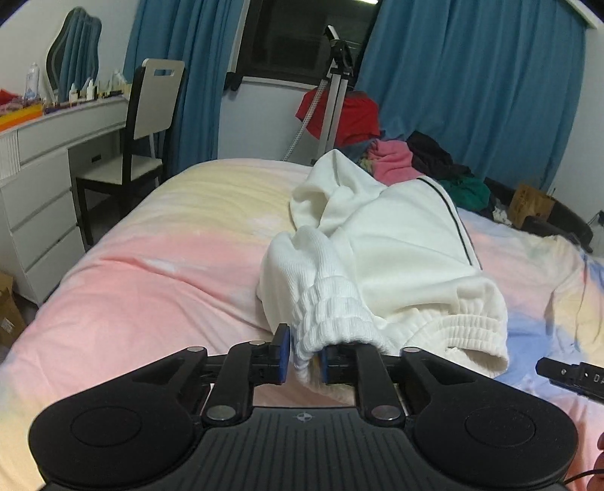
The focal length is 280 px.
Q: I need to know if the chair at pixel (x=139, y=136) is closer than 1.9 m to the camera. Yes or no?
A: Yes.
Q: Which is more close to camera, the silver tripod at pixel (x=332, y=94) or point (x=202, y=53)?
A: The silver tripod at pixel (x=332, y=94).
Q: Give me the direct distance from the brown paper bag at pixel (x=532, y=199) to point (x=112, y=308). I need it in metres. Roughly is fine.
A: About 2.02 m.
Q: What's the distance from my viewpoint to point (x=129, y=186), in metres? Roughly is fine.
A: About 1.05 m.
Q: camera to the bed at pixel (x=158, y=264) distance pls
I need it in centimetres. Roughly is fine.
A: About 30 cm.
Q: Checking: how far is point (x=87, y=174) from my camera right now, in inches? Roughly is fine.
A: About 42 in.
